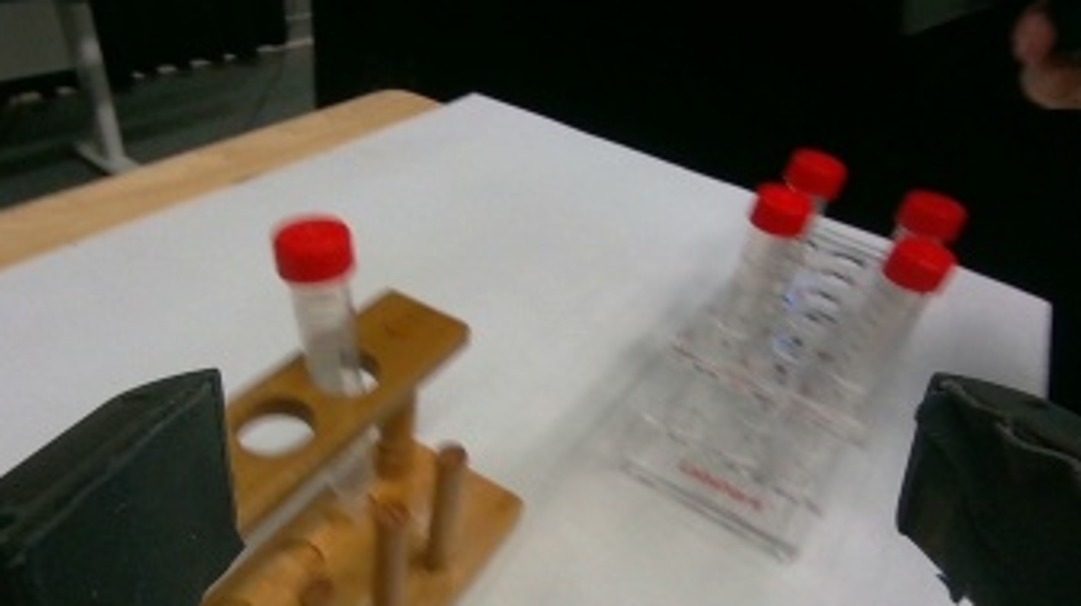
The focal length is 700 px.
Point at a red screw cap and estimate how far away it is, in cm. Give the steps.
Position in the image: (312, 242)
Opposite edges: (274, 248), (351, 248)
Apparent span = 351 - 274 = 77 px
Physical span: about 2.0 cm
Depth = focal length * physical span / apparent span = 700 * 2.0 / 77 = 18.2 cm
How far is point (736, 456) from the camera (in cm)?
27.9
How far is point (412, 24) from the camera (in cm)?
142.9
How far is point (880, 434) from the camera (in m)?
0.355
